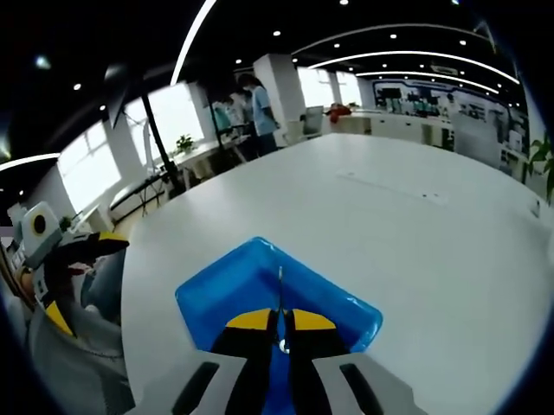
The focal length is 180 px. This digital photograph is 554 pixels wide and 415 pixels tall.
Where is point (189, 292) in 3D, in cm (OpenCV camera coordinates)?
(-10.0, 8.0, 17.5)

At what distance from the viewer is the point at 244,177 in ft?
1.948

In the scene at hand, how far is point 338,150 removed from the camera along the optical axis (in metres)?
0.662

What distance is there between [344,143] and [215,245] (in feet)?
2.325

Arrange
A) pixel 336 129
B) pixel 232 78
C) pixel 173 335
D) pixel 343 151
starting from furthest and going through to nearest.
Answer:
pixel 336 129 → pixel 232 78 → pixel 343 151 → pixel 173 335

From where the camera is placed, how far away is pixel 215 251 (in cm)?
30.1

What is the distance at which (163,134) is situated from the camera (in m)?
3.083

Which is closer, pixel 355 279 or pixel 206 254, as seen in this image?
pixel 355 279

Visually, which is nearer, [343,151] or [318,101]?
[343,151]

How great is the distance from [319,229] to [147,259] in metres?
0.364

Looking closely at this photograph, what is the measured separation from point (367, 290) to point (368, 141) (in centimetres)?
77.1

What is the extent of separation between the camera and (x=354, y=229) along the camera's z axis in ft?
0.893

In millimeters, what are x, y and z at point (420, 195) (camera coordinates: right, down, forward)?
(300, -53, 304)

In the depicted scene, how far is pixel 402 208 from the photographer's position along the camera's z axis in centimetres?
28.5

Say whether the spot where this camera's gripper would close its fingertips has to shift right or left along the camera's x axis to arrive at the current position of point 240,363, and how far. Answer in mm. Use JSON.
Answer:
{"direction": "left", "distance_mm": 18}

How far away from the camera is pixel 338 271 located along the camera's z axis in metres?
0.215

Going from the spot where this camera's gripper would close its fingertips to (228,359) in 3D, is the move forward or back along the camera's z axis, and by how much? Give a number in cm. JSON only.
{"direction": "back", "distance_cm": 7.4}

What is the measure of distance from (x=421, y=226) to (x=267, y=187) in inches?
14.71

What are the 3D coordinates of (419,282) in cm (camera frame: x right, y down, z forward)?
(16.9, 7.4, 16.5)

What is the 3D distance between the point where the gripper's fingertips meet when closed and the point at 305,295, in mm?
63

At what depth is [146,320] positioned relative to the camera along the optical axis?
19.1cm

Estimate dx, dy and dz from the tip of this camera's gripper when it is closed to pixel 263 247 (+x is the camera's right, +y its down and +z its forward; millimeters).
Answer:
(-23, -30, 87)

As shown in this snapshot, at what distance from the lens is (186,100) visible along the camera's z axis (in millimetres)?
3064

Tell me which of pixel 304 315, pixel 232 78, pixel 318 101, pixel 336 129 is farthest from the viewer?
pixel 318 101

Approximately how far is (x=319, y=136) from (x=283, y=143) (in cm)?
65.7

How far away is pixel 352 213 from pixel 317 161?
0.335 meters

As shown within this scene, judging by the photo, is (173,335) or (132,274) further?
(132,274)
